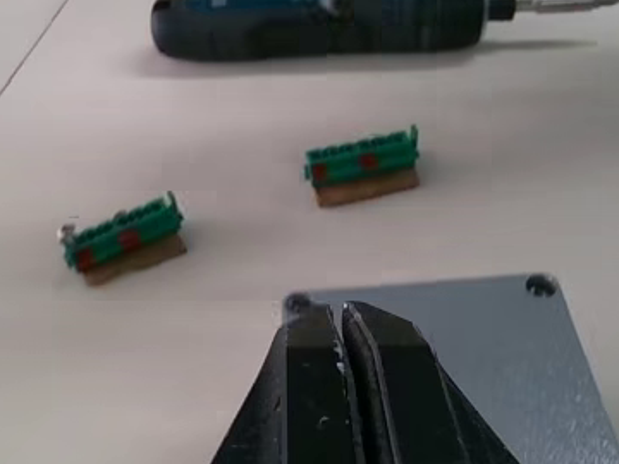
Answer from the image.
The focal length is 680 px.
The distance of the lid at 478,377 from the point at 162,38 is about 26.4 cm.
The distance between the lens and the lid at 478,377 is 16.3 cm.
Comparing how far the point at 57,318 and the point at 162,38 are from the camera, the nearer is the point at 57,318.
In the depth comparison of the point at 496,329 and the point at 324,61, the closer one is the point at 496,329.
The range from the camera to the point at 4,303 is 26.2 cm.
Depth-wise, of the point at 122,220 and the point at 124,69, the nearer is the point at 122,220.
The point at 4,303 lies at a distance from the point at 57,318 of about 2.6 cm.
